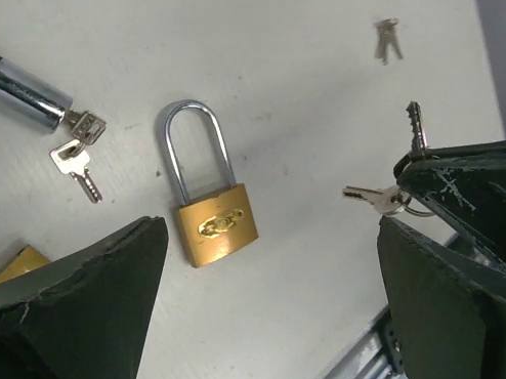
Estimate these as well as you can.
> How far must the end effector move forward until its tips are level with the padlock @ (x=215, y=223) in cm? Just the number.
8
> how much to nudge the hand left or right for the padlock @ (x=215, y=223)
I need it in cm. Just the number. Positive means right.
-4
